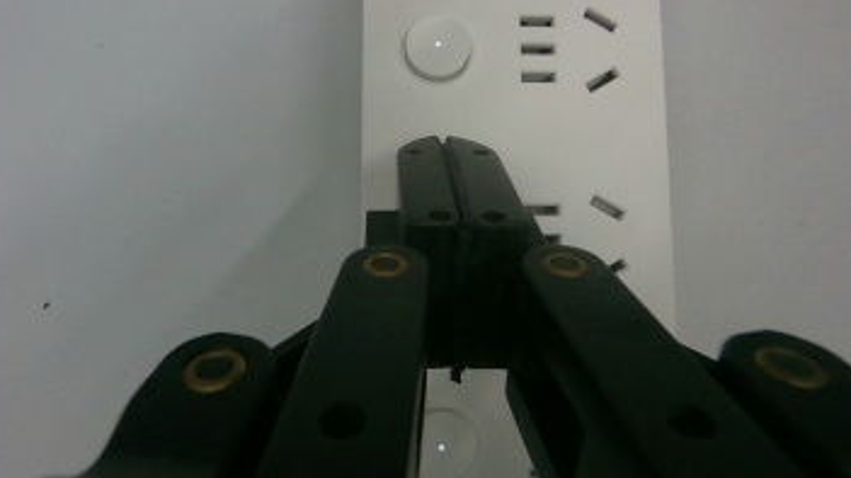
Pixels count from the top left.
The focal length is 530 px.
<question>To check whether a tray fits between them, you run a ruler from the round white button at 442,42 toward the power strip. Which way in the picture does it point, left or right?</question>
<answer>right</answer>
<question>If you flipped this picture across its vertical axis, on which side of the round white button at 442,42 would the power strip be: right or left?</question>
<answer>left</answer>
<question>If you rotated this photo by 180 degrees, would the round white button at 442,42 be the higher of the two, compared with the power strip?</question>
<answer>no</answer>
